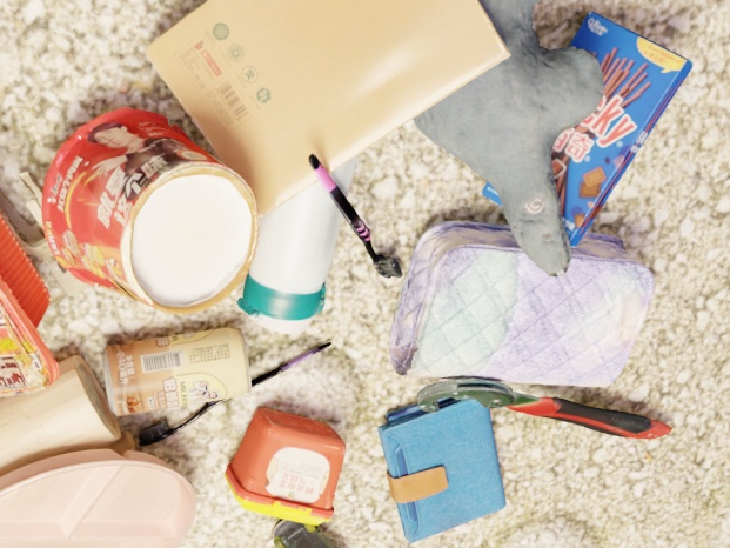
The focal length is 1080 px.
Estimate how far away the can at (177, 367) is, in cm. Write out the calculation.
Edges: (105, 381), (248, 361)
True size ≈ 11.8 cm
Size in the image = sqrt((248 - 105)^2 + (381 - 361)^2) = 144 px
Depth = focal length * true size / size in the image = 1080 * 11.8 / 144 = 88.5 cm
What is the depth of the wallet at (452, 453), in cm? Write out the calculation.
Edges: (413, 404), (441, 532)
True size ≈ 11.9 cm
Size in the image = sqrt((441 - 413)^2 + (532 - 404)^2) = 131 px
Depth = focal length * true size / size in the image = 1080 * 11.9 / 131 = 98.1 cm
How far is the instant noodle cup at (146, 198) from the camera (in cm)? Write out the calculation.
Edges: (39, 210), (256, 210)
True size ≈ 15.5 cm
Size in the image = 256 - 39 = 217 px
Depth = focal length * true size / size in the image = 1080 * 15.5 / 217 = 77.1 cm
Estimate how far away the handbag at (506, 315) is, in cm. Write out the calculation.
Edges: (400, 293), (648, 310)
True size ≈ 20.5 cm
Size in the image = sqrt((648 - 400)^2 + (310 - 293)^2) = 249 px
Depth = focal length * true size / size in the image = 1080 * 20.5 / 249 = 88.9 cm
